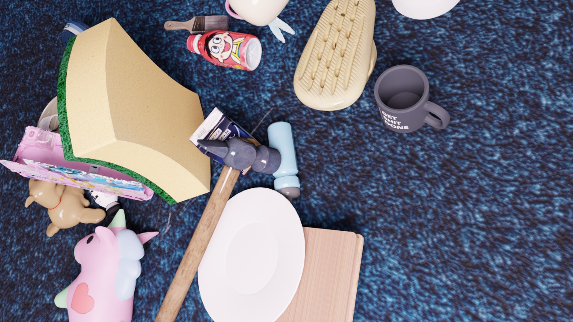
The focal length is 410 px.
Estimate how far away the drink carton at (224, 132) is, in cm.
62.7
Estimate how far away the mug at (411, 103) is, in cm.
57.3
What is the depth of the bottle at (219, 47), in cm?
73.1
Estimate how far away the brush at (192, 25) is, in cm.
80.2
